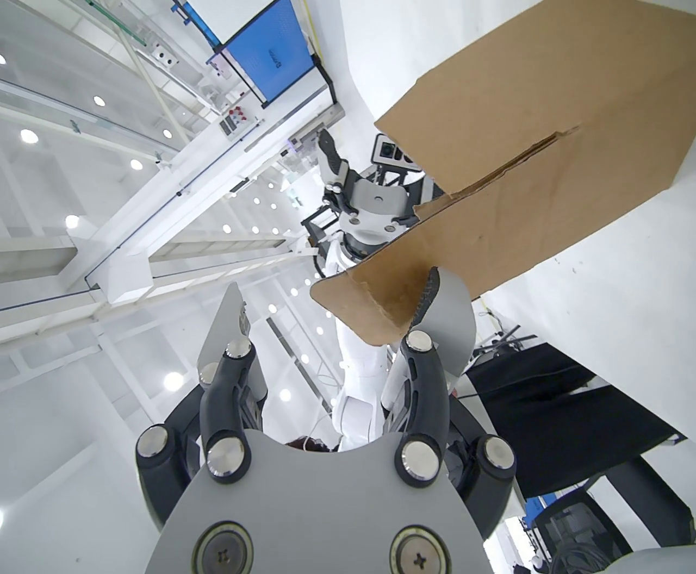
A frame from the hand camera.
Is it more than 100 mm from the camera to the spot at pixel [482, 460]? No
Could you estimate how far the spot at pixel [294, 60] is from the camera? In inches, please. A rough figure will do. 104 in
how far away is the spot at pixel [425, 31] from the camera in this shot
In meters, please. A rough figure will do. 0.22 m
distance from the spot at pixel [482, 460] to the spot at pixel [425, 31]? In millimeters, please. 325 mm
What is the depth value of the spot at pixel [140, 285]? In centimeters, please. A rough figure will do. 309 cm
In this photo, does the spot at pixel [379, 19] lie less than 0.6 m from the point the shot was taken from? Yes
